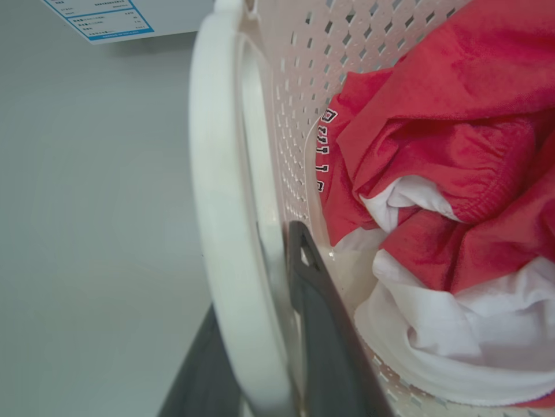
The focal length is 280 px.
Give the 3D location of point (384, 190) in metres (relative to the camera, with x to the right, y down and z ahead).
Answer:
(0.056, -0.009, 0.150)

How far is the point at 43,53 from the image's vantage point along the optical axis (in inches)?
9.46

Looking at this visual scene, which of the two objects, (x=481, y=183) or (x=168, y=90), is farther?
(x=168, y=90)

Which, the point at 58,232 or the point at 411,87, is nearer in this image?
the point at 411,87

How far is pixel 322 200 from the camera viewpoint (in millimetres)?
175

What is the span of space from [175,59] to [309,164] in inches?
6.43

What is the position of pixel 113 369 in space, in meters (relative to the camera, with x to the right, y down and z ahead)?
(-0.129, 0.126, 0.210)

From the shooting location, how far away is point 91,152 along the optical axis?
0.770ft

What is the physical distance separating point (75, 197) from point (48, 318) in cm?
10.1

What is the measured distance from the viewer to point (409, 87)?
0.452 ft

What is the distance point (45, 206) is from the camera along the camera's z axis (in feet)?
0.747

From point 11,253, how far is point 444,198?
31.7 centimetres

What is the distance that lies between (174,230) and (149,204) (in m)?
0.031

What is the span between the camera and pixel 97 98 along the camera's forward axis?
23.9 centimetres

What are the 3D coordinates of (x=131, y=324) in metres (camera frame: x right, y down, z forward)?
(-0.115, 0.092, 0.216)

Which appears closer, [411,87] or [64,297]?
[411,87]

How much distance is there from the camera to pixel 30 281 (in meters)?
0.220

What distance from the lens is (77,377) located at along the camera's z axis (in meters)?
0.209

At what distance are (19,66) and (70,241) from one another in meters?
0.163

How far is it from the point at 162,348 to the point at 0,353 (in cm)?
13.8

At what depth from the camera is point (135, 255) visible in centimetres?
22.4
